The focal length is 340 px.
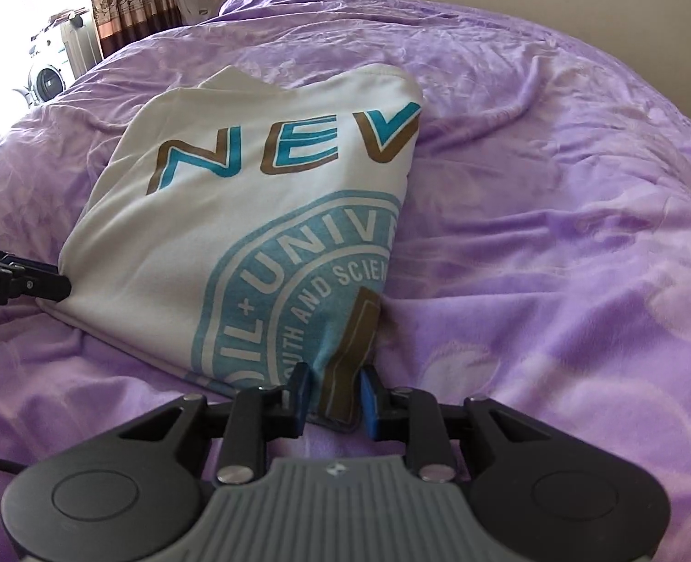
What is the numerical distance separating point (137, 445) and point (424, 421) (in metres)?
0.066

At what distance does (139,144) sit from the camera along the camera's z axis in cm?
23.1

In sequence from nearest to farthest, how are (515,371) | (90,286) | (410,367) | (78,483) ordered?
(78,483) → (515,371) → (410,367) → (90,286)

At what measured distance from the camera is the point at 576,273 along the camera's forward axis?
0.467 ft

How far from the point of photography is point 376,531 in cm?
4.2

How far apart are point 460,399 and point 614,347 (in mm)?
65

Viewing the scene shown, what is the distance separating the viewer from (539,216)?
0.188 meters

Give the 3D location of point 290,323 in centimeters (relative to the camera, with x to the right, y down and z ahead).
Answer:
(-2.3, 1.8, 14.0)

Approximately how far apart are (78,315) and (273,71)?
1.318ft

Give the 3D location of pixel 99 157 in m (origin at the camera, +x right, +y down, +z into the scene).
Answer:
(-0.226, -0.117, 0.243)

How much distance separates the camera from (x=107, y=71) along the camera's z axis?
378mm

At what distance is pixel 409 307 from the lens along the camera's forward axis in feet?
0.484

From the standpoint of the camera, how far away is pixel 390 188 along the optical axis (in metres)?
0.184

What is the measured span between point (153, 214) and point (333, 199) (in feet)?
0.351

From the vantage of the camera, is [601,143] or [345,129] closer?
[345,129]

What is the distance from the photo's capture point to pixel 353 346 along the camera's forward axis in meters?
0.135

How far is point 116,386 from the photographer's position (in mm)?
132

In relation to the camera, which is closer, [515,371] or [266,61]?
[515,371]

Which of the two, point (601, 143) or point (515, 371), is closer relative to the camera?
point (515, 371)

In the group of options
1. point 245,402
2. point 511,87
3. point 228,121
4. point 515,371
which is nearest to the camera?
point 245,402

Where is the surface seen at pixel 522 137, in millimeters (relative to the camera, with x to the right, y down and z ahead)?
(183, -149, 301)

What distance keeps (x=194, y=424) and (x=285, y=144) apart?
8.04 inches

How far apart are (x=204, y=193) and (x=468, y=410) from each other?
18.1cm
